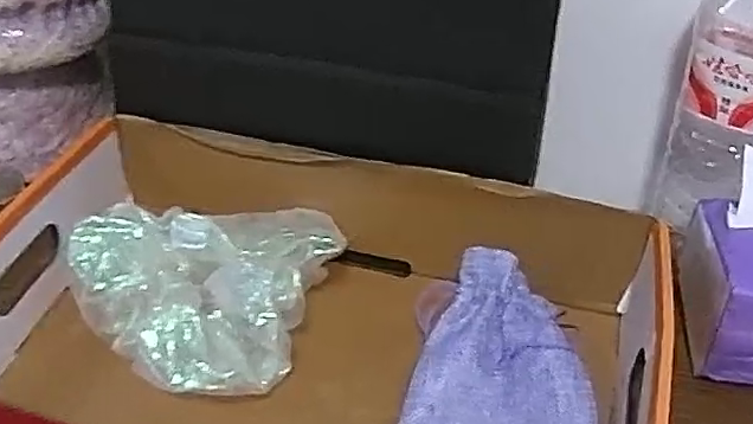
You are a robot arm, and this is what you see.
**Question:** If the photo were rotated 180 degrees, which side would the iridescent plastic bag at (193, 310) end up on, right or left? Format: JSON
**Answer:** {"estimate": "right"}

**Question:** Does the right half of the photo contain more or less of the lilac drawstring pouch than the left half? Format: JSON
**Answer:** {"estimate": "more"}

